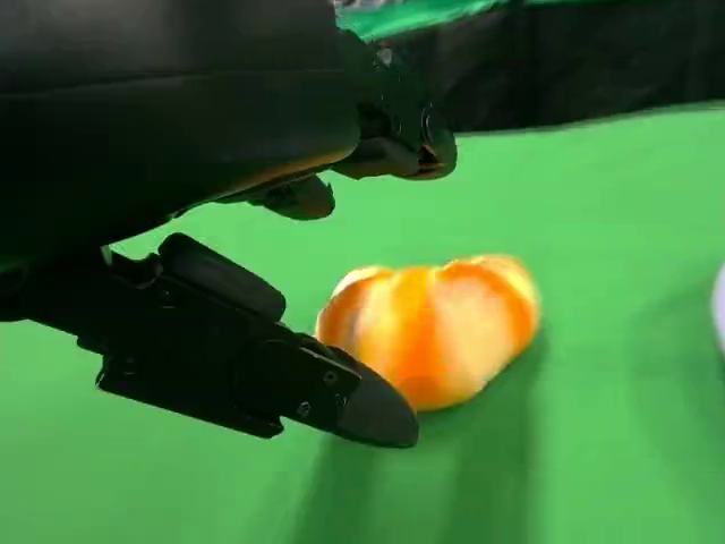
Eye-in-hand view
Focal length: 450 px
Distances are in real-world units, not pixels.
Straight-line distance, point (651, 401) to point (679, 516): 4.6 centimeters.
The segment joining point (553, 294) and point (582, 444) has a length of 9.9 centimeters.
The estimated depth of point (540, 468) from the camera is 16.2 centimeters.
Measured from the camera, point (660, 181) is 32.6 centimeters away.
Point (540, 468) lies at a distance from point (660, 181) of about 26.4 centimeters.
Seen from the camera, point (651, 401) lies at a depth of 17.3 centimeters.
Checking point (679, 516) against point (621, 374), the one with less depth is point (679, 516).
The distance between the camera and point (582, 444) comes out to 16.5 centimeters.
